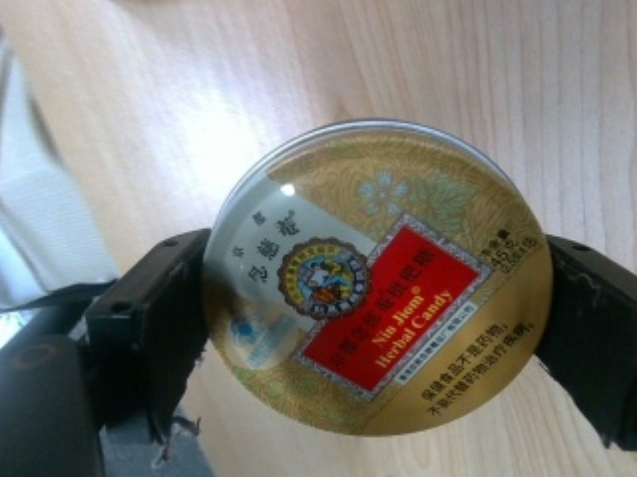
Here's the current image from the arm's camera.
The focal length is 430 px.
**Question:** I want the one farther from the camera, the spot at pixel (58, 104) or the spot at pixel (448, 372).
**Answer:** The spot at pixel (58, 104).

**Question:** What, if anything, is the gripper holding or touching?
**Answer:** A round gold tin

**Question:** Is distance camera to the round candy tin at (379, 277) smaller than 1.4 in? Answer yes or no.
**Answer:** No.

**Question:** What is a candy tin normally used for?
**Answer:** Storing and carrying sweets

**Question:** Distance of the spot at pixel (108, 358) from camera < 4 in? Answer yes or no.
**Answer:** Yes.

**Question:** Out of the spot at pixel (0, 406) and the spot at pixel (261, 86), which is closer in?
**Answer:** The spot at pixel (0, 406).

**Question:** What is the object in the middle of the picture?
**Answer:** It is a round, gold-coloured tin of Nin Jiom herbal candy.

